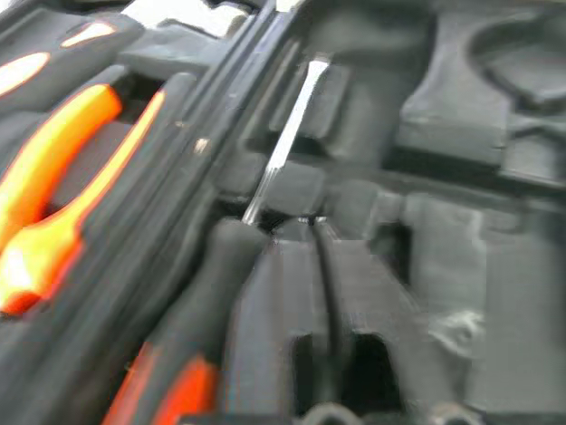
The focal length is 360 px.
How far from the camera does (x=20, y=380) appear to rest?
0.08 meters

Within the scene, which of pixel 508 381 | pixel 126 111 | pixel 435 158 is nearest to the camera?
pixel 508 381

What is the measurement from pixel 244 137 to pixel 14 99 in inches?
4.09

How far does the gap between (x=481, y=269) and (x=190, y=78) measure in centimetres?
12.2

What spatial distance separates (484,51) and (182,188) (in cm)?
13.7

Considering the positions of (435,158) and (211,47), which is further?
(211,47)

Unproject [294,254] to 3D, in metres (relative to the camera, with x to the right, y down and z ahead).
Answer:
(0.003, 0.009, 0.078)

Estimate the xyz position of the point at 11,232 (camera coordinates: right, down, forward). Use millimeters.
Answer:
(-86, 6, 111)

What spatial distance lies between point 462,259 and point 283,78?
3.81 inches

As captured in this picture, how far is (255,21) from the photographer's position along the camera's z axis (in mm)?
159

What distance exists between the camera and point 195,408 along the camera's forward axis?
68mm

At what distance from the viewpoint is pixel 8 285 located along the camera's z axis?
3.85 inches

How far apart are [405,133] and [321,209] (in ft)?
0.15

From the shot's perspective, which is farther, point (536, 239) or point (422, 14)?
point (422, 14)

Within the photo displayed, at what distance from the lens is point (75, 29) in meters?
0.18

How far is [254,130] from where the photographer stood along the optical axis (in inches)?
5.05

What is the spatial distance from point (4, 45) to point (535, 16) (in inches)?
9.43

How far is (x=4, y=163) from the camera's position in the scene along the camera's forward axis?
12.9 cm

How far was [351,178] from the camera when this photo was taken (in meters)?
0.13

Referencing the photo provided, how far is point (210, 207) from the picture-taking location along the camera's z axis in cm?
11.2

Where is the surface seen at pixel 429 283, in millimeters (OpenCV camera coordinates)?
(38, 18, 92)

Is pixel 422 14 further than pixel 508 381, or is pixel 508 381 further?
pixel 422 14

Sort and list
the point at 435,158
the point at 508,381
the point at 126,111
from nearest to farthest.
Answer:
the point at 508,381 → the point at 435,158 → the point at 126,111
